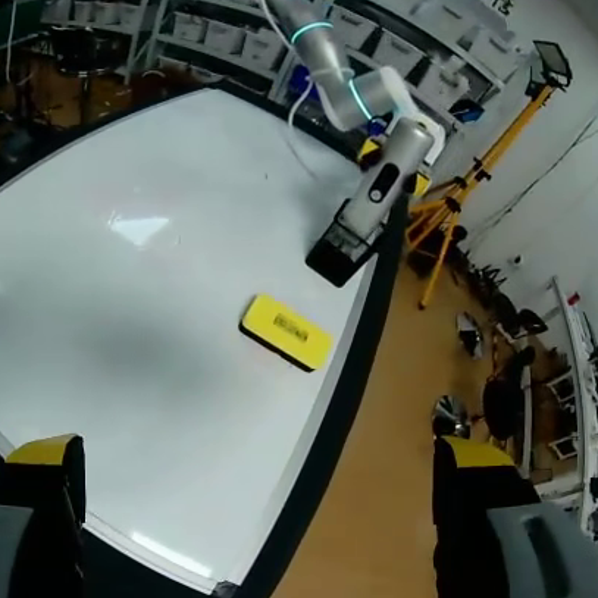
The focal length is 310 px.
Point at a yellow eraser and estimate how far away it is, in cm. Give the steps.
Location: (272, 323)
Opposite edges: (249, 309), (326, 357)
Size in the image = sqrt((326 - 249)^2 + (357 - 309)^2) = 91 px
True size ≈ 11.0 cm
Distance from the camera = focal length * true size / size in the image = 310 * 11.0 / 91 = 37.5 cm
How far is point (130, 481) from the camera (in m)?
0.246
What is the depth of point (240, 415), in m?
0.321
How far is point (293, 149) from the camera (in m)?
0.648
